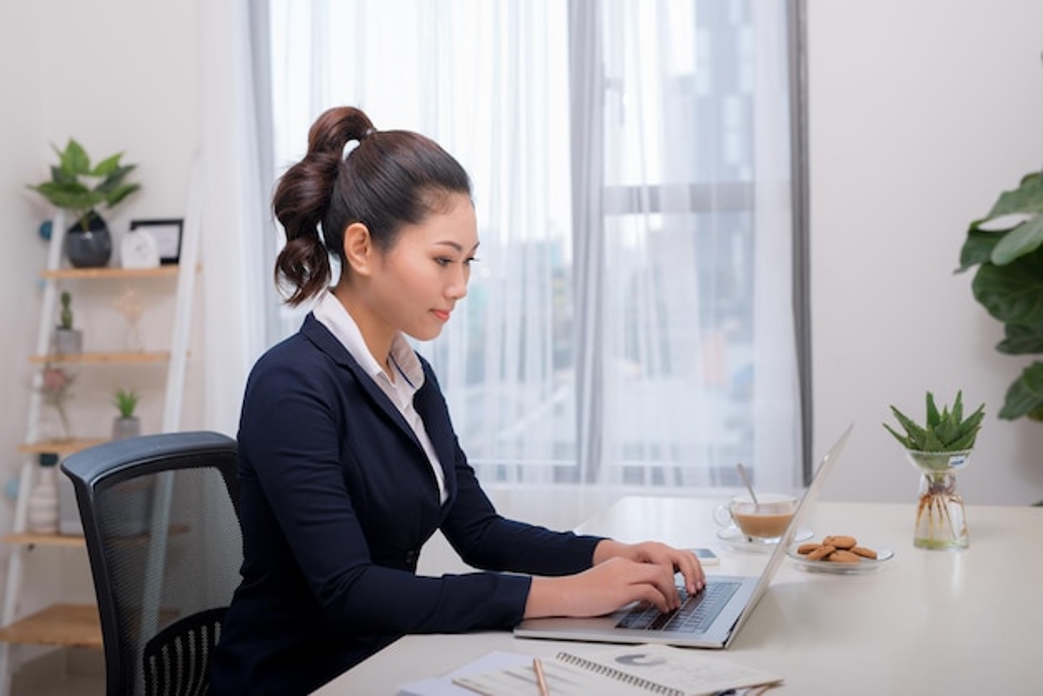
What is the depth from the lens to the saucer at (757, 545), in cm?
177.7
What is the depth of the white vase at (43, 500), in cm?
340.8
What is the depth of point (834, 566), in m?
1.59
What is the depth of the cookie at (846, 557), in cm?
159.4
